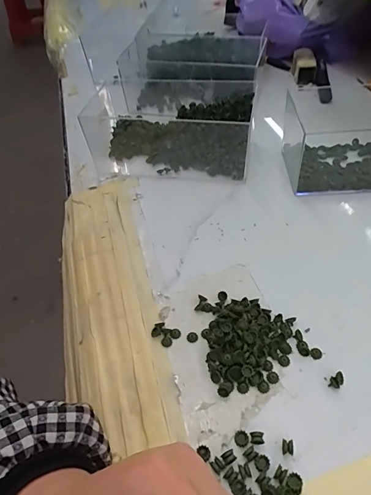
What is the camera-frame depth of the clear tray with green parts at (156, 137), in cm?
43.4
